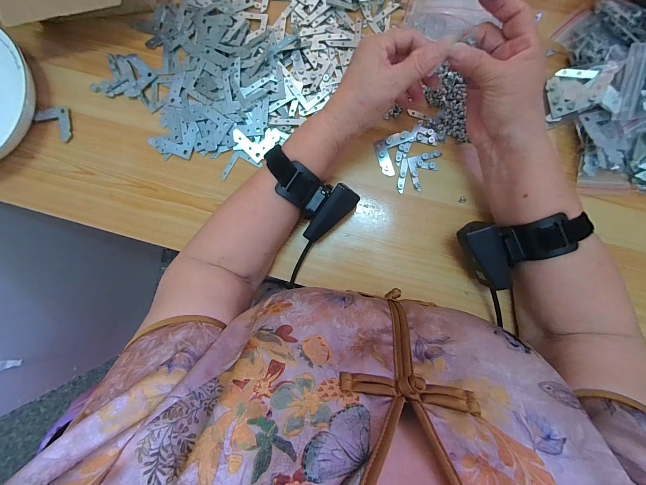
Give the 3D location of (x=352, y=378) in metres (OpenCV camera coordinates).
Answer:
(0.019, 0.086, 0.179)

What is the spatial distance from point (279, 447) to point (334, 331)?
0.080 meters

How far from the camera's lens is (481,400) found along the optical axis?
0.174m

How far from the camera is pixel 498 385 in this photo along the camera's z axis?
0.182 meters

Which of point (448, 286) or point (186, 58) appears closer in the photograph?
point (448, 286)

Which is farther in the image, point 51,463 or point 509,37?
point 509,37

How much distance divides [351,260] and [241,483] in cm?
23.8

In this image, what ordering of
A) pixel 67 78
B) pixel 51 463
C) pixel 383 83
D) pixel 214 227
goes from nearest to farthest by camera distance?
1. pixel 51 463
2. pixel 383 83
3. pixel 214 227
4. pixel 67 78

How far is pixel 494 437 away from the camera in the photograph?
0.157m

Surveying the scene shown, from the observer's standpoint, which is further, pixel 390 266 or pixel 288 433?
pixel 390 266

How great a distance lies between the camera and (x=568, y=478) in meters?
0.150

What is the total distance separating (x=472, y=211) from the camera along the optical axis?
1.074 feet

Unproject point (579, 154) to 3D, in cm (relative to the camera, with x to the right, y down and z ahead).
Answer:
(29.3, -10.0, 32.1)

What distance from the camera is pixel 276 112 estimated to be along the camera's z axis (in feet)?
1.136

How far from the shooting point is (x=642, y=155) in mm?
309

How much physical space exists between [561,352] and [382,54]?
0.311 m

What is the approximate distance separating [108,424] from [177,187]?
0.283m

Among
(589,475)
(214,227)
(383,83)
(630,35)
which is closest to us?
(589,475)

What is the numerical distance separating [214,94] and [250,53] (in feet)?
0.227

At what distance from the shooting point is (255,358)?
0.573ft

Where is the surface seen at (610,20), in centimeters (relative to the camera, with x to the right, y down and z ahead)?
(32.0, -24.7, 31.3)

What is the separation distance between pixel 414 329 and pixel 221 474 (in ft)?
0.506

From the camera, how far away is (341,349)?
19.8cm
